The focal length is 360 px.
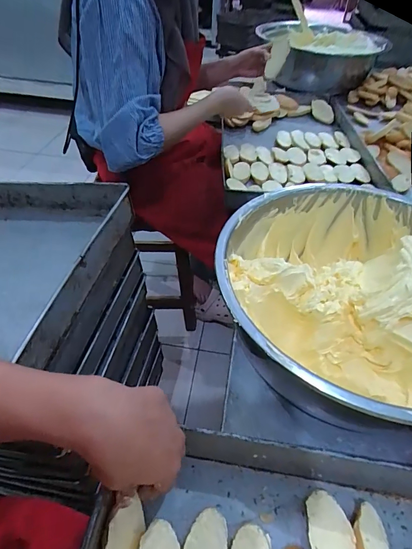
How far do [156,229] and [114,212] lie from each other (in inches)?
16.76

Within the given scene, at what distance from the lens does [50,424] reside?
25.5 centimetres

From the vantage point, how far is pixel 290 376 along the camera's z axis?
45.8cm

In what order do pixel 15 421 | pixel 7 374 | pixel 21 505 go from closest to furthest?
1. pixel 15 421
2. pixel 7 374
3. pixel 21 505

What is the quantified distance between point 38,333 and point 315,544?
34.9 cm

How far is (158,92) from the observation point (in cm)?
73.4

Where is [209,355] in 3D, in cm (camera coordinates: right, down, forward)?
(1.0, 27.7, 123.0)

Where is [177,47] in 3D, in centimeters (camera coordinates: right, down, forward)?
(-5.6, -45.6, 72.3)

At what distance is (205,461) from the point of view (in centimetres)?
40.2

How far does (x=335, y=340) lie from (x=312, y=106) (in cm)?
95.8

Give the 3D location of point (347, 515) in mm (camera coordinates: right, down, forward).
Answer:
(146, 249, 373)

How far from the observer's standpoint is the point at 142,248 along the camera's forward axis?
4.694 ft

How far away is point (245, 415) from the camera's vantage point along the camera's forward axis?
1.493ft

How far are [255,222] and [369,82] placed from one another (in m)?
1.128

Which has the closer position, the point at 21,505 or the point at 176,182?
the point at 21,505

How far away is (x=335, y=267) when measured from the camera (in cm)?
53.0

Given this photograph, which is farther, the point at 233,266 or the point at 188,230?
the point at 188,230

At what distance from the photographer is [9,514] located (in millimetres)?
413

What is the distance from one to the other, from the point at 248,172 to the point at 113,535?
743mm

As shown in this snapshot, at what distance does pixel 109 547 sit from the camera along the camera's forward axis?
316 millimetres

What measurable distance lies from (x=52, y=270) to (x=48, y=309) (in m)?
0.137

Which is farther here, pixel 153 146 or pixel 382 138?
pixel 382 138

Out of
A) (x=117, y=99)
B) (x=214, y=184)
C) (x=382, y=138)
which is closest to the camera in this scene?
(x=117, y=99)
